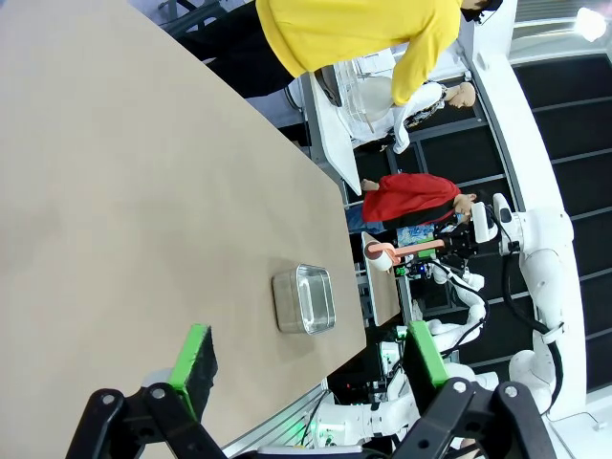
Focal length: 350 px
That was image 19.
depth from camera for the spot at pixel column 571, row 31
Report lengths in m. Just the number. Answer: 3.417
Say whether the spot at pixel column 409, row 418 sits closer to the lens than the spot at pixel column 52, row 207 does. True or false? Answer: False.
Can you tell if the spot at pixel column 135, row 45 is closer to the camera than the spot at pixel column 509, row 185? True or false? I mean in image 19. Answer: True.
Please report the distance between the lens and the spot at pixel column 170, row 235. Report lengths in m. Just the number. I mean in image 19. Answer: 0.394
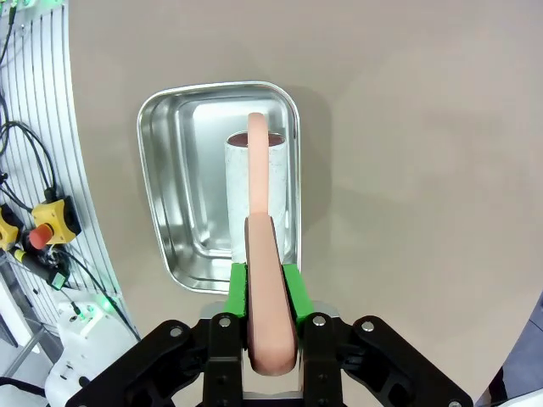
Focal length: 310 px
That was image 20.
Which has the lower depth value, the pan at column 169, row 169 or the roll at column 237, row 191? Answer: roll
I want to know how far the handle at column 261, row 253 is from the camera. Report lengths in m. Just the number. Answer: 0.152
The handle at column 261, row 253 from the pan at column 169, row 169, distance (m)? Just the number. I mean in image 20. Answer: 0.165
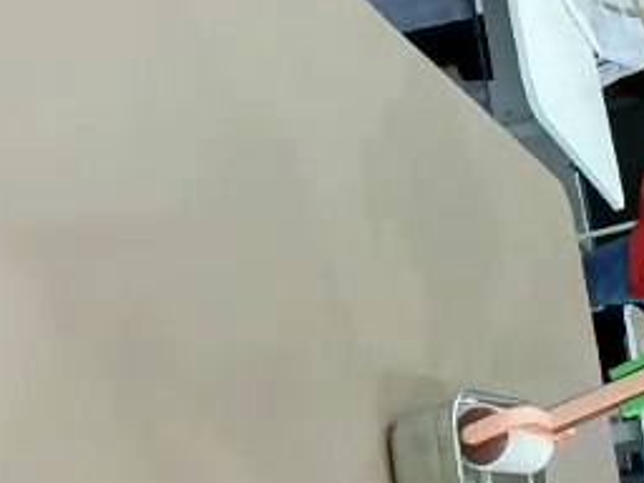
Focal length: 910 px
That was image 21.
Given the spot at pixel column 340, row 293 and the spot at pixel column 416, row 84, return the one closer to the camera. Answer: spot at pixel column 340, row 293
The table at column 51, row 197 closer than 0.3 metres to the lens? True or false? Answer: False.
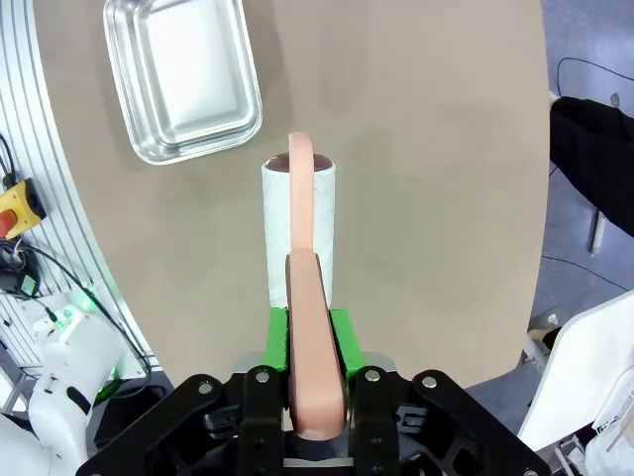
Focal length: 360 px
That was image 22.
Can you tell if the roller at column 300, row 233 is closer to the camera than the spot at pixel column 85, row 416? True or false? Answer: True.
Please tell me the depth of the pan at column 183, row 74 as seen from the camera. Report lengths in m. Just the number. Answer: 0.324
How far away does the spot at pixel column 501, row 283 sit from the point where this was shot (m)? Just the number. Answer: 0.494
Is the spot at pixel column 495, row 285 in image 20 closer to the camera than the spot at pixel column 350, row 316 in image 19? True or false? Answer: True.
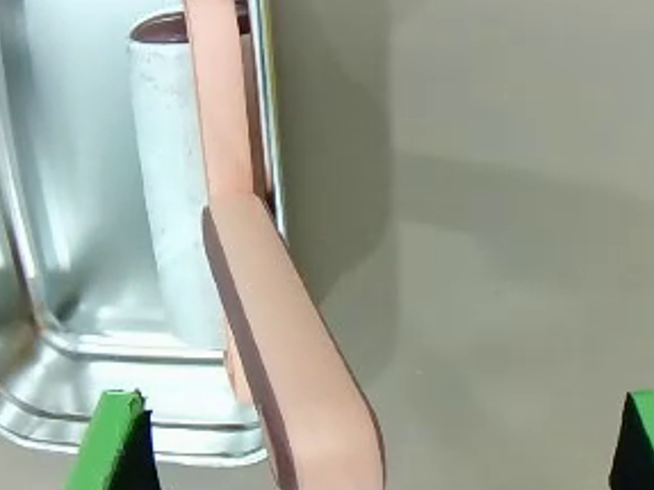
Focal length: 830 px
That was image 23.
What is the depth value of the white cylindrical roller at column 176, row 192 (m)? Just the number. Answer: 0.244
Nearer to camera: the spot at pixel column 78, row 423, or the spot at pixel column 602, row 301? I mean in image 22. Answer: spot at pixel column 78, row 423
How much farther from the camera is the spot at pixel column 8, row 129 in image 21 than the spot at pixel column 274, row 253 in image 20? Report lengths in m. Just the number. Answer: 0.226
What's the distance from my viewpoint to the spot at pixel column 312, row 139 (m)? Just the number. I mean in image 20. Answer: 0.272
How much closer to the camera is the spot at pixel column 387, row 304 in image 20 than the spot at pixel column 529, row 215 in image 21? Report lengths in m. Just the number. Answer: 0.697
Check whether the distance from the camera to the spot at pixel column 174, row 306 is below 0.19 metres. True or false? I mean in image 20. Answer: False.
